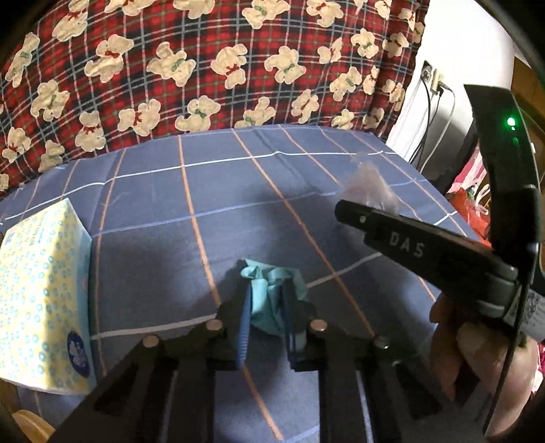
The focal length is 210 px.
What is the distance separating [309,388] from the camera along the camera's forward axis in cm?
9.5

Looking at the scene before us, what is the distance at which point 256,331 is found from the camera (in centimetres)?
11.7

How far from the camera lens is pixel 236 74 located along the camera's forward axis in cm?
25.4

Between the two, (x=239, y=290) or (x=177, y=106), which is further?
(x=177, y=106)

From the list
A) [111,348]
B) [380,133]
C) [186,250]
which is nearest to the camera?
[111,348]

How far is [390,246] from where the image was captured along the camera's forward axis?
8.4 centimetres

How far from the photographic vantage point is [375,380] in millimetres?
49

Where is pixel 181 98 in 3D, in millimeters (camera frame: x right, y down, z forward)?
(-130, -205, 250)

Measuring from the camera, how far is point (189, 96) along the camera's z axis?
0.254 metres

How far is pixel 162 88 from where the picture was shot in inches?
8.74

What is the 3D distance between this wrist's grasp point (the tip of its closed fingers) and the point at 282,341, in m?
0.037

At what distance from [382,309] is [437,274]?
9.6 cm

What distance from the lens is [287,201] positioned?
0.204 m

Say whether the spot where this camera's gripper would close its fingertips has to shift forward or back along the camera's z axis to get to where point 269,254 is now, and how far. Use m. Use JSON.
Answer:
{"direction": "forward", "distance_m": 0.028}

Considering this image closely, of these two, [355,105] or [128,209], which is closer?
[128,209]

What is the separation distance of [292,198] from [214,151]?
13.1cm

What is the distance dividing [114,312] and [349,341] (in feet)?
0.452

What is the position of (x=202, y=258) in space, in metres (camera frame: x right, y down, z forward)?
(-0.047, 0.019, 0.147)

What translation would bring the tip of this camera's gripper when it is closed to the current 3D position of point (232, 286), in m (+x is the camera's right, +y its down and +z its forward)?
(-0.023, 0.001, 0.006)

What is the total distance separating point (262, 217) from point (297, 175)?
3.51 inches

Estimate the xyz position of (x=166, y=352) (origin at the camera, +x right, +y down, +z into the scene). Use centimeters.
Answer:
(-3.8, 4.5, 6.2)

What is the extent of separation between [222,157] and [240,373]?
0.235 meters

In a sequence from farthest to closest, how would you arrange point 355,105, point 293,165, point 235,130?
point 355,105, point 235,130, point 293,165

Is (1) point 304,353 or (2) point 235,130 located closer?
(1) point 304,353

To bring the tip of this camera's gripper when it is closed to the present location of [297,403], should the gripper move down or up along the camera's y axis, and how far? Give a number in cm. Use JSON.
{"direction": "down", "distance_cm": 6.2}

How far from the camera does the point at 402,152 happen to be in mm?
561

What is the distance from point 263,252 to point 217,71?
0.281 m
